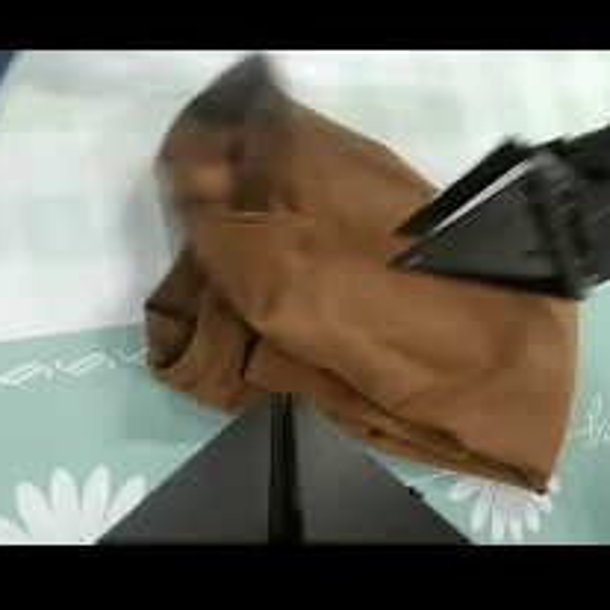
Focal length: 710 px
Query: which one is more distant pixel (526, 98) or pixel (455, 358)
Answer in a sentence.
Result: The more distant is pixel (526, 98).
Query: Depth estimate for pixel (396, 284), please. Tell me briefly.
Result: Roughly 17.8 inches from the viewpoint.
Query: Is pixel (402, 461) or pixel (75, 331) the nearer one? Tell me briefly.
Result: Pixel (75, 331), it seems.
